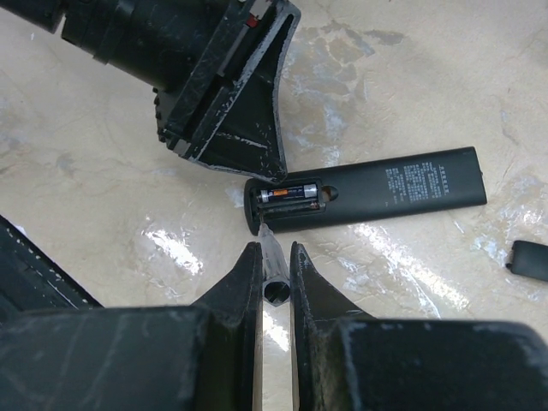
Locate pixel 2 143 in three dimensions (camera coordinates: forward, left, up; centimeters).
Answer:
(30.4, 25.5, 6.2)

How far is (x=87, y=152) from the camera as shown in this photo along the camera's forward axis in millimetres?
296

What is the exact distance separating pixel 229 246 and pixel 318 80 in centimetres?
15.9

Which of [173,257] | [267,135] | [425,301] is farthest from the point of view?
[173,257]

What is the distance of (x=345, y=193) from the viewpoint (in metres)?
0.257

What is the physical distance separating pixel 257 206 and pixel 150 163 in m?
0.106

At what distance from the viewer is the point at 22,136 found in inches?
11.96

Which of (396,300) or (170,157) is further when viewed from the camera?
(170,157)

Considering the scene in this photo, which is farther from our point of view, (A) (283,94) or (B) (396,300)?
(A) (283,94)

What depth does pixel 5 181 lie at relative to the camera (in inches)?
11.77

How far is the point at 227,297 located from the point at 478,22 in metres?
0.325

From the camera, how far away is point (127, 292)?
10.87 inches

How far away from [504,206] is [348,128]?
137 mm

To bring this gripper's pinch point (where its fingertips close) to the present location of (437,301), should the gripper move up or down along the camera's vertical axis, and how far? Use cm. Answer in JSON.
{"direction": "down", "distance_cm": 5.2}

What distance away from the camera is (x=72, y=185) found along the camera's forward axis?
0.962ft

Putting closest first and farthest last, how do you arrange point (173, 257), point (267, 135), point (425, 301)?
point (267, 135), point (425, 301), point (173, 257)

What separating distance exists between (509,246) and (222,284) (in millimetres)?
251

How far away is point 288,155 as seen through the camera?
11.07 inches

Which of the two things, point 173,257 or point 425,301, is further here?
point 173,257

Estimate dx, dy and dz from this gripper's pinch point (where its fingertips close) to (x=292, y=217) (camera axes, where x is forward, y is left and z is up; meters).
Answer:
(0.110, -0.010, 0.013)

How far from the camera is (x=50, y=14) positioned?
0.142 m

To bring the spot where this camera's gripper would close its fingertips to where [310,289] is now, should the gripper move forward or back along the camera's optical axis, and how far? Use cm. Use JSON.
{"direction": "back", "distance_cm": 5.7}

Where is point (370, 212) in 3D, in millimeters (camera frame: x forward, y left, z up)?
(254, -67, -2)

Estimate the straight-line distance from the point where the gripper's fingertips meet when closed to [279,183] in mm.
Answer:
108

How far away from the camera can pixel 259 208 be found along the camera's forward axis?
0.261 metres

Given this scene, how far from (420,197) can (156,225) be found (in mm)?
213

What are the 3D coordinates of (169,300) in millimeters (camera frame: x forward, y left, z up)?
(272, 90, -73)
